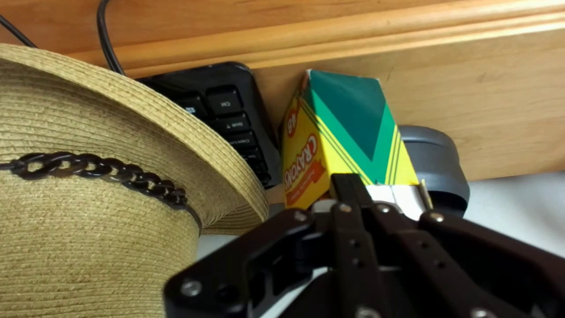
> How far into the scene is the yellow-and-green cardboard crayon box at (x=341, y=132), counting from the camera (cm)? Leave out the unit.
19
> Determine whether the black plastic keyboard at (x=234, y=116) is located at a distance greater than 34 cm from the camera.
no
> Pixel (x=133, y=83) and pixel (x=542, y=46): which is further from the camera?
pixel (x=542, y=46)
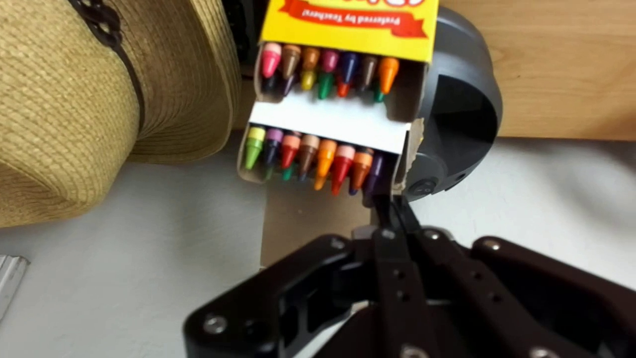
> How far into the scene is pixel (x=525, y=127), counting from the camera (cm)? Leave out the unit.
35
> Determine whether the switch at (x=423, y=188) is located at a distance greater than 50 cm from the camera.
no
> Pixel (x=462, y=38) and the box at (x=348, y=28): which is further from the camera?
pixel (x=462, y=38)
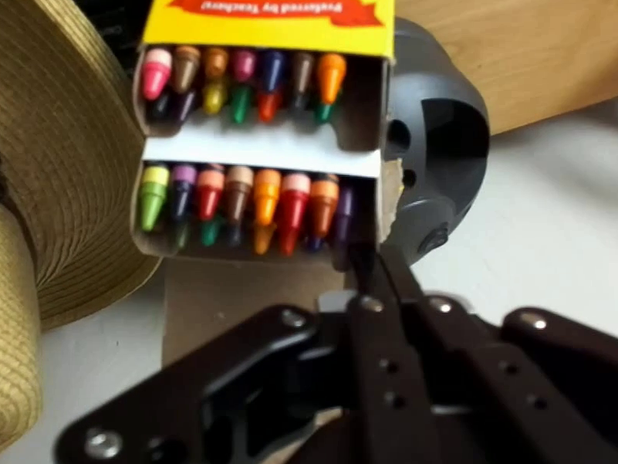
> How far into the scene is pixel (x=494, y=370), counting from the camera (cm)? Leave out the unit.
10
> Determine whether the box at (x=268, y=32) is located at a distance greater than 6 cm from the camera.
yes
> Pixel (x=565, y=164) and pixel (x=84, y=291): which is further from the camera?
pixel (x=565, y=164)
